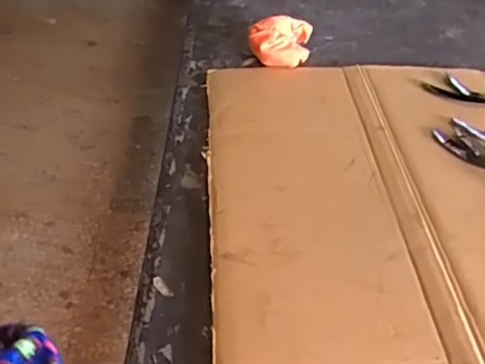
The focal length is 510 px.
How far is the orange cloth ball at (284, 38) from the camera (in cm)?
62.9
